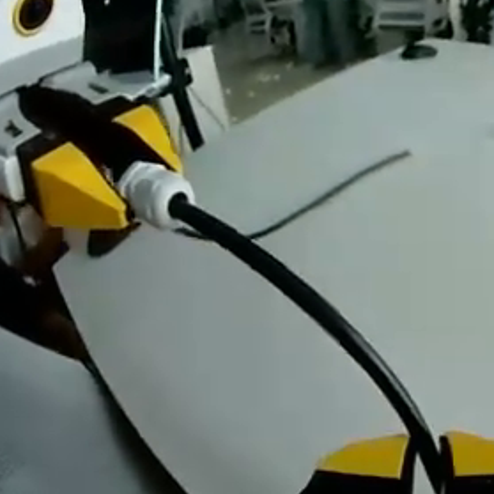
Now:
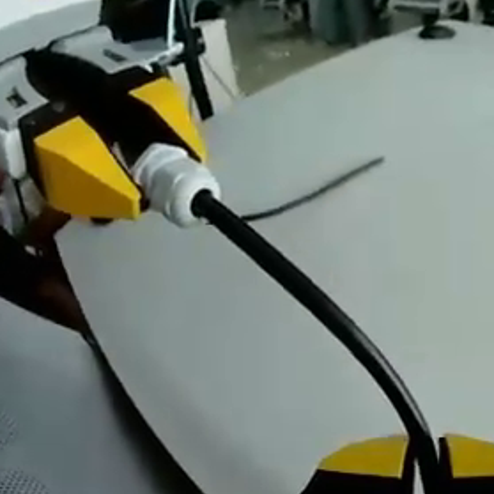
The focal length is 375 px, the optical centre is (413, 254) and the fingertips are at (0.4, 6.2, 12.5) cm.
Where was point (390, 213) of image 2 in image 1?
[378, 228]
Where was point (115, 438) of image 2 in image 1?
[116, 460]
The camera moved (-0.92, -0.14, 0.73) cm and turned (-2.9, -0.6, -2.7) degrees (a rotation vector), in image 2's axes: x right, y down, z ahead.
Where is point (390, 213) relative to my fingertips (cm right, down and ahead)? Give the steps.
Same point in image 1: (378, 228)
Lens distortion: small
With the camera's turn undone = (378, 228) rotated by (2.9, 0.6, 2.7) degrees = (384, 207)
Shift in x = 384 - 390 = -6 px, too small to triangulate
Depth by eye ≈ 36.9 cm
Right of the camera = (x - centre x) × depth / focal length = (390 - 413) × 36.9 / 375 = -2.3 cm
Down from the camera = (y - centre y) × depth / focal length = (213 - 254) × 36.9 / 375 = -4.0 cm
From the fingertips = (right, down, depth) - fingertips = (-2.3, -4.0, 36.9) - (0.4, 6.2, 12.5) = (-2.7, -10.2, 24.4) cm
Between the fingers? no
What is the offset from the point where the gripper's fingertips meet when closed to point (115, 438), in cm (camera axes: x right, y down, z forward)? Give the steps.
Same point in image 1: (116, 460)
Lens distortion: too large to triangulate
Depth by eye ≈ 19.9 cm
Right of the camera ≈ -23.6 cm
Down from the camera ≈ 14.6 cm
From the fingertips = (right, down, depth) - fingertips = (-23.6, 14.6, 19.9) - (0.4, 6.2, 12.5) = (-24.0, 8.4, 7.4) cm
Between the fingers? no
